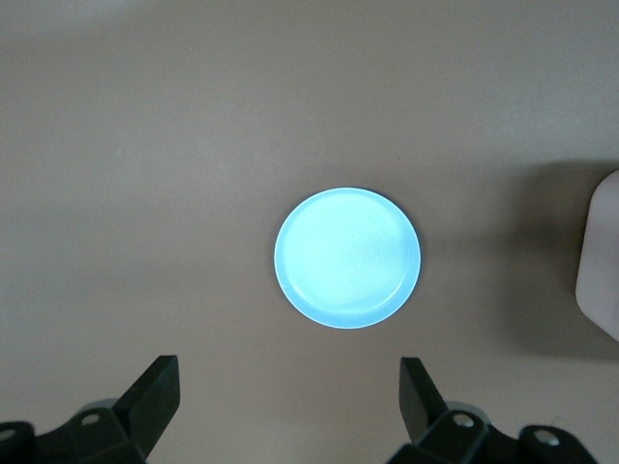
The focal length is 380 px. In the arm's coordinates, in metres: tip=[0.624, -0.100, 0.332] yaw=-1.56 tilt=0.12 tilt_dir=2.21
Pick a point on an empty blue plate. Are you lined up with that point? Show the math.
Empty blue plate: at (348, 257)
Where the gripper would land: (328, 244)
Error right in the image ≈ 0.026 m
Error up in the image ≈ -0.018 m
Image right, in the arm's axes = (cos(yaw), sin(yaw)) = (cos(-1.56), sin(-1.56)) = (0.011, -1.000)
Image up, in the arm's axes = (-sin(yaw), cos(yaw)) = (1.000, 0.011)
Move = error right · image right + error up · image up = 0.026 · (0.011, -1.000) + (-0.018) · (1.000, 0.011) = (-0.018, -0.026) m
Goal = tip + move = (0.624, -0.100) + (-0.018, -0.026) = (0.606, -0.126) m
Distance to move = √((-0.018)² + (-0.026)²) = 0.032 m
Lined up (within 0.02 m)? 0.032 ≥ 0.02, so no
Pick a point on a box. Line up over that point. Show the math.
Box: at (602, 255)
Where the gripper would land: (328, 244)
Error right in the image ≈ 0.303 m
Error up in the image ≈ -0.005 m
Image right, in the arm's axes = (cos(yaw), sin(yaw)) = (cos(-1.56), sin(-1.56)) = (0.011, -1.000)
Image up, in the arm's axes = (-sin(yaw), cos(yaw)) = (1.000, 0.011)
Move = error right · image right + error up · image up = 0.303 · (0.011, -1.000) + (-0.005) · (1.000, 0.011) = (-0.002, -0.303) m
Goal = tip + move = (0.624, -0.100) + (-0.002, -0.303) = (0.622, -0.403) m
Distance to move = √((-0.002)² + (-0.303)²) = 0.303 m
Lined up before moving (within 0.02 m)? 0.303 ≥ 0.02, so no
